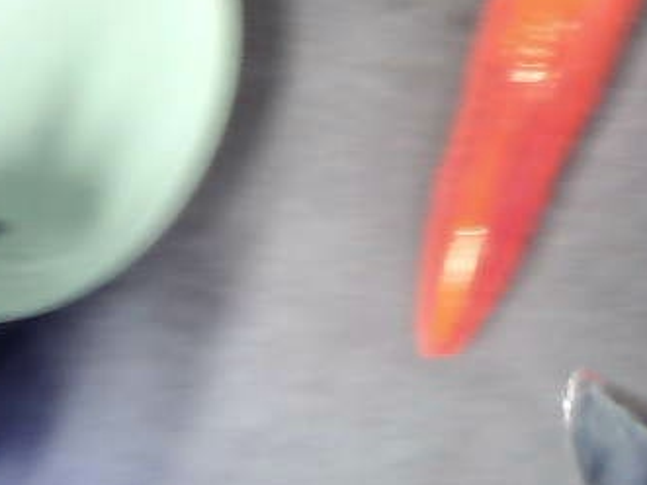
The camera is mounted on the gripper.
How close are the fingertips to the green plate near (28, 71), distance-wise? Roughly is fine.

11 inches.

